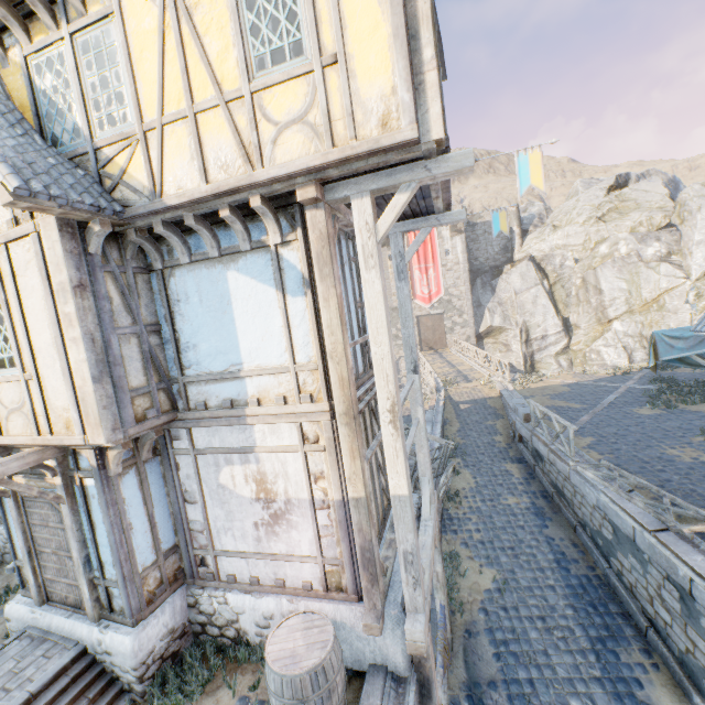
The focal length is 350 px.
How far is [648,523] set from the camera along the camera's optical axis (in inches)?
287

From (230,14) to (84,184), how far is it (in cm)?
274

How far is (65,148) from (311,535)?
662 cm

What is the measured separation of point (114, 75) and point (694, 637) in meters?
12.7

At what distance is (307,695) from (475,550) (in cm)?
745

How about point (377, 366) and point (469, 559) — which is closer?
point (377, 366)

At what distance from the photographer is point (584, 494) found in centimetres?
943

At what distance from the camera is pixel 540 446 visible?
12117 millimetres

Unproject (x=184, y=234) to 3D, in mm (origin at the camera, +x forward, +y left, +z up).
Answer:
(5277, 2515, 1773)

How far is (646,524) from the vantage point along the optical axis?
7.28 metres

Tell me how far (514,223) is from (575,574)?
37669mm

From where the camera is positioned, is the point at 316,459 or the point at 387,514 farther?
the point at 387,514

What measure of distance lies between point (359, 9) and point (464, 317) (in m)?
36.4

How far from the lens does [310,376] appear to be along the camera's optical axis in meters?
5.05

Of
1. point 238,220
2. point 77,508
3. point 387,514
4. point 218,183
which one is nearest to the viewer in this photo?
point 218,183

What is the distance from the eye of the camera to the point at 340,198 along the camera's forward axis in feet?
14.5

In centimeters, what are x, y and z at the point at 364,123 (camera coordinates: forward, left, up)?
(380, -12, 246)

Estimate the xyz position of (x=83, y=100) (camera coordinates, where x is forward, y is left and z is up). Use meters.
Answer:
(4.69, 3.58, 3.35)

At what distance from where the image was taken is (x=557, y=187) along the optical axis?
6850cm

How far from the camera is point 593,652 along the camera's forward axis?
292 inches

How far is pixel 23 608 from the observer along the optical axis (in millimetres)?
6207

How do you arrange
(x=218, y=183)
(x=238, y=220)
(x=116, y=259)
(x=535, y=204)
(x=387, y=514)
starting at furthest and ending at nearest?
1. (x=535, y=204)
2. (x=387, y=514)
3. (x=116, y=259)
4. (x=238, y=220)
5. (x=218, y=183)

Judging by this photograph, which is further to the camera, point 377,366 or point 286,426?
point 286,426
